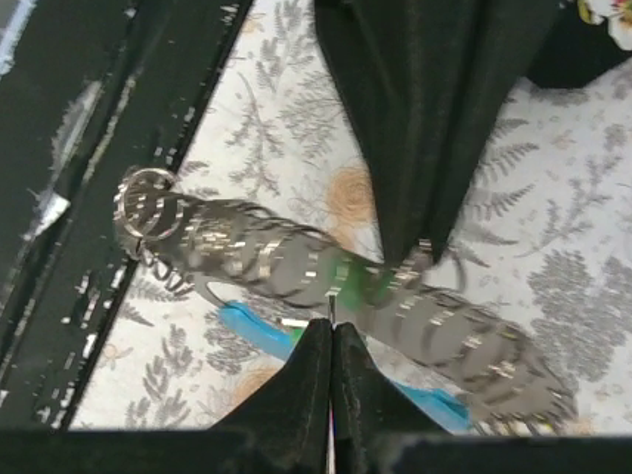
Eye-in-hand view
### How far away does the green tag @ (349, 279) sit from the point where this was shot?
The camera is 152 millimetres from the green tag @ (349, 279).

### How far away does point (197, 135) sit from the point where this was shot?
The camera is 391 millimetres from point (197, 135).

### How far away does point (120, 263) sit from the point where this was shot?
The camera is 374 millimetres from point (120, 263).

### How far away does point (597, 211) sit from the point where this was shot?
The camera is 415 millimetres from point (597, 211).

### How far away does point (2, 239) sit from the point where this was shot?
The camera is 366 millimetres from point (2, 239).

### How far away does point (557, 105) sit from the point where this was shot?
The camera is 422 millimetres from point (557, 105).

